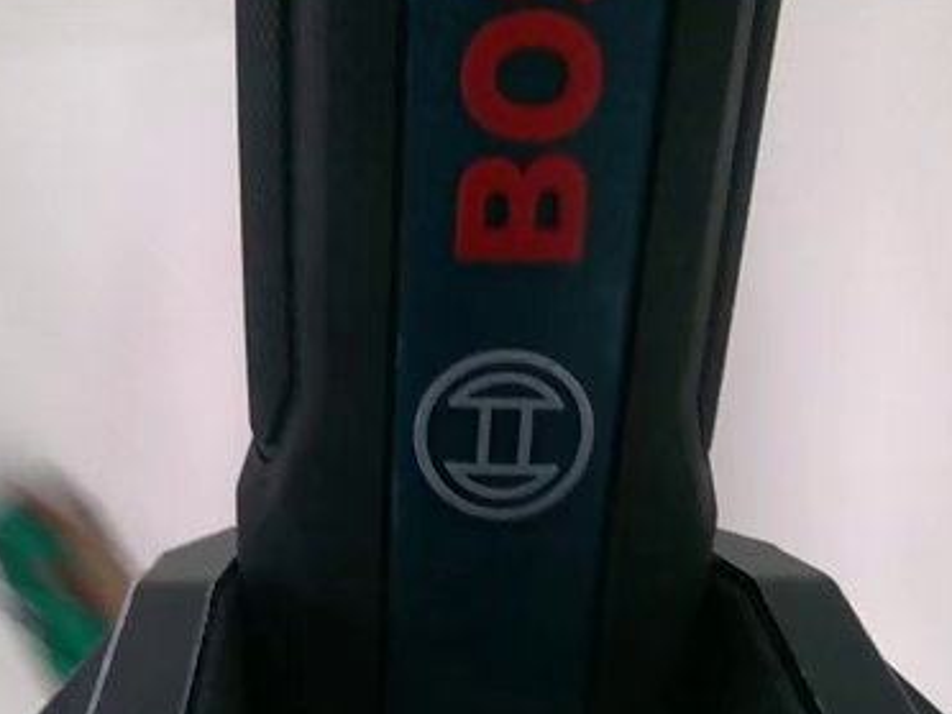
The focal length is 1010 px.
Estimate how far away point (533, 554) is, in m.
0.07
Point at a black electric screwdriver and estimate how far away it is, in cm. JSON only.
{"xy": [505, 75], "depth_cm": 5.8}
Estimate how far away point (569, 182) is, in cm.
6.0
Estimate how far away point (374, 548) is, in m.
0.07
